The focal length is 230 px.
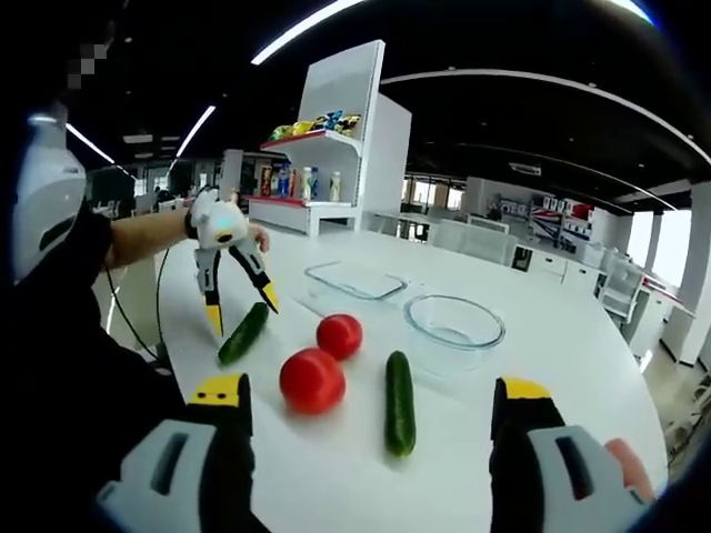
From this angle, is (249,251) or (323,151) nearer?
(249,251)

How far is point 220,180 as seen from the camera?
5.357 m

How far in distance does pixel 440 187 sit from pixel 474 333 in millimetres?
5884

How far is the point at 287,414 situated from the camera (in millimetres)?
214

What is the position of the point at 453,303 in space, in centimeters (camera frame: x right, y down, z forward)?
(16.3, 6.8, 42.1)

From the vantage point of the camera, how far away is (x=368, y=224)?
3.127 metres

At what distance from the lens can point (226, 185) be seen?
5.474m

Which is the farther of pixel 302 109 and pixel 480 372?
pixel 302 109

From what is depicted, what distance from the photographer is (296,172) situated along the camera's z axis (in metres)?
1.241

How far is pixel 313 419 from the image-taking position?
0.215 metres

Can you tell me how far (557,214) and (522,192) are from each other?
111.8 cm

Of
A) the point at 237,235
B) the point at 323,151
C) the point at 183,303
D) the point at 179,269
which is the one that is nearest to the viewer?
the point at 237,235

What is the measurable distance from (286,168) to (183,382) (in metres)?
1.282

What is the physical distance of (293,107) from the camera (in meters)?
3.661

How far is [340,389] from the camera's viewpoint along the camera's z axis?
0.224 metres

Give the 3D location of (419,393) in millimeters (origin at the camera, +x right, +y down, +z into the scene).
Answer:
(67, 165, 270)

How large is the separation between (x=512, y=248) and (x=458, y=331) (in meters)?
0.894

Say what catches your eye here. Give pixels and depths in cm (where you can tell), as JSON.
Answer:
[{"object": "tomatoes", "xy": [311, 380], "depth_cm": 21.1}, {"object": "round glass bowl", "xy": [453, 328]}, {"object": "rectangular glass container", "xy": [353, 282]}]
